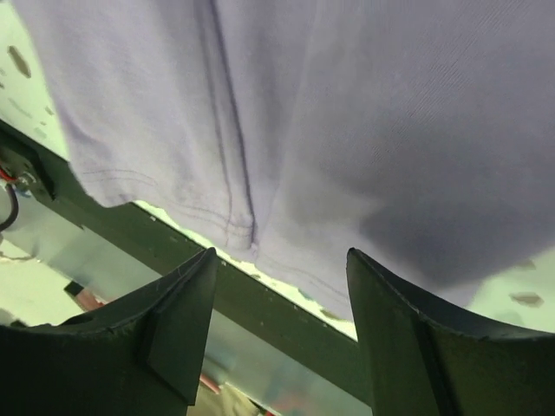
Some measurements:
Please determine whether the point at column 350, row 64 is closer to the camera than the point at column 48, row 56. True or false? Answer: True.
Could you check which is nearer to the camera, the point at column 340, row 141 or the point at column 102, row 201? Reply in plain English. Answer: It's the point at column 340, row 141.
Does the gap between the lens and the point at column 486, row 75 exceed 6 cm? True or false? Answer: True.
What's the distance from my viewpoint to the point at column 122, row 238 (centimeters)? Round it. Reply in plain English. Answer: It's about 33 cm away.
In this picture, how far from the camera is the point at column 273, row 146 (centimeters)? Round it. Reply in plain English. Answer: Roughly 15 cm.
